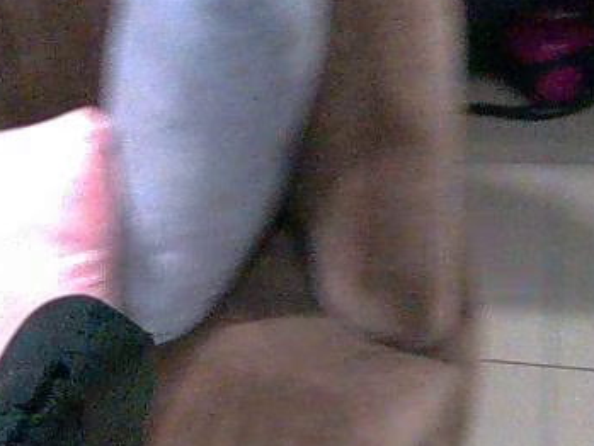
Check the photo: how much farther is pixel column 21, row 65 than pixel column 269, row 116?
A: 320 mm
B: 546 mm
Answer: A
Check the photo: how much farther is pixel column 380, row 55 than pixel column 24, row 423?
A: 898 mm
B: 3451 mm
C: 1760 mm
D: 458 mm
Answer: D
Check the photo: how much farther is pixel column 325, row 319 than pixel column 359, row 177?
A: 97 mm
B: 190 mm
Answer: A
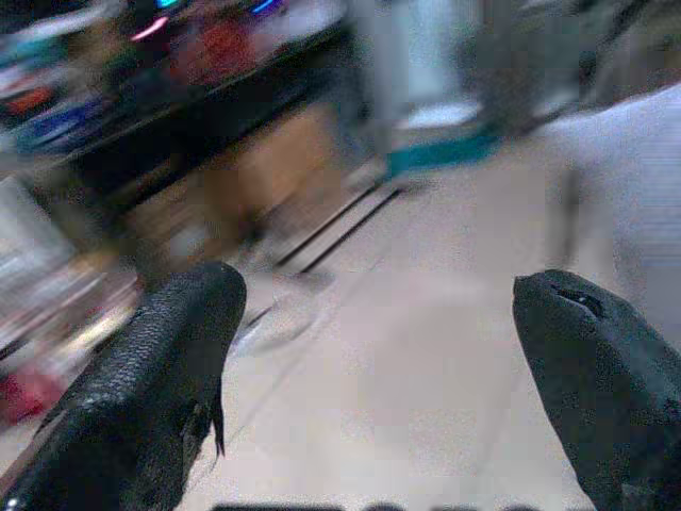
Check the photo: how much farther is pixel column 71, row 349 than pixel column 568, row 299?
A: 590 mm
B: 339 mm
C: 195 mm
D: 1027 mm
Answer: D
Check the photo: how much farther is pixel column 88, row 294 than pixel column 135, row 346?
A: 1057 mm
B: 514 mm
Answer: A
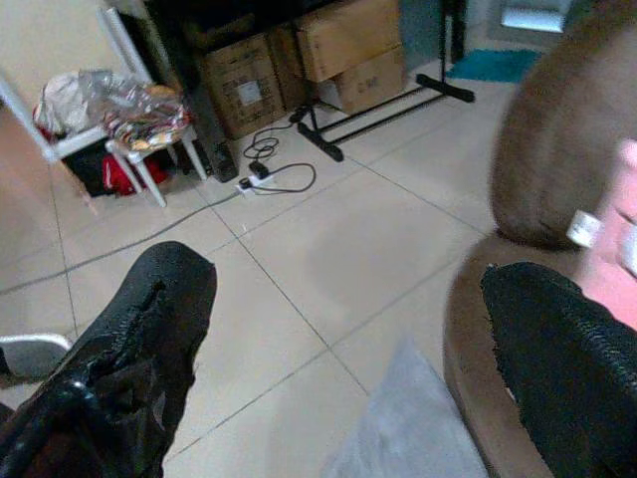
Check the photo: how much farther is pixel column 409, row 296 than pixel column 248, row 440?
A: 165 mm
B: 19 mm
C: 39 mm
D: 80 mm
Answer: A
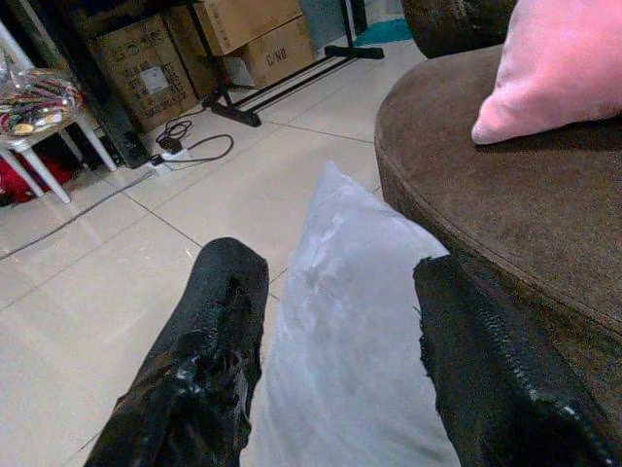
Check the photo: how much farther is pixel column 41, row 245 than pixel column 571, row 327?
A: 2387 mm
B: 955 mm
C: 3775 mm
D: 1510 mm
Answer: B
